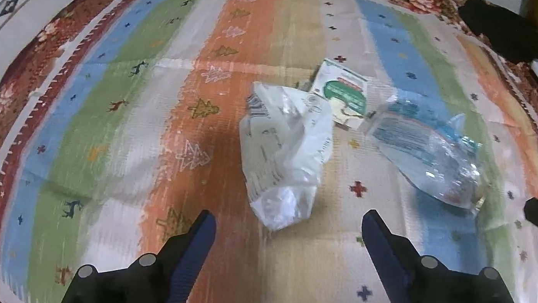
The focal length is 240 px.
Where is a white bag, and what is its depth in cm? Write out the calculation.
Position in the image: (285, 131)
Opposite edges: (261, 222), (299, 90)
Apparent size = √((299 − 261)² + (222 − 90)²) = 137 px
Actual size ≈ 12.4 cm
Depth = focal length × actual size ÷ apparent size = 240 × 12.4 ÷ 137 = 21.7 cm
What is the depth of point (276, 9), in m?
0.444
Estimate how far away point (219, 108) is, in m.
0.292
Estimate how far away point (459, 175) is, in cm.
24.1
